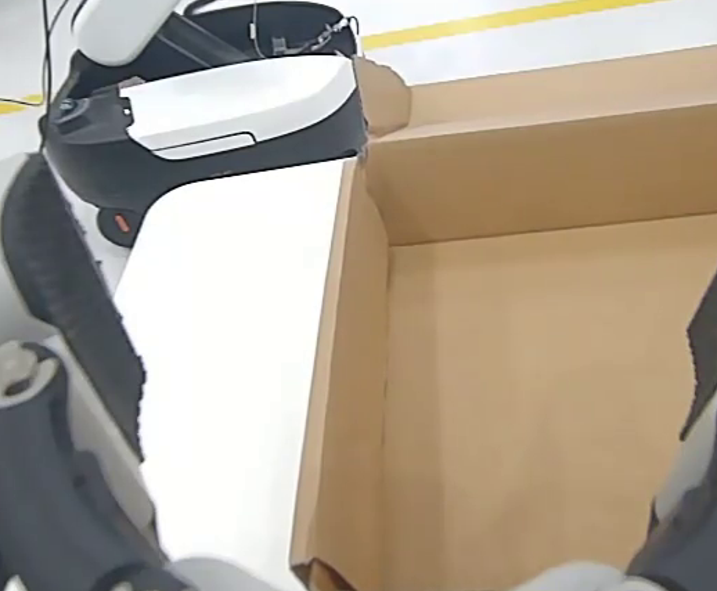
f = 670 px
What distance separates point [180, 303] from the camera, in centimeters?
40.6 cm
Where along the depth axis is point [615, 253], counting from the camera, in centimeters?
35.4 cm
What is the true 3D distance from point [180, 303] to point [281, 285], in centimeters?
6.2 cm
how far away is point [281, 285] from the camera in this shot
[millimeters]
401 mm
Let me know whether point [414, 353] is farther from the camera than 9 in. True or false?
true
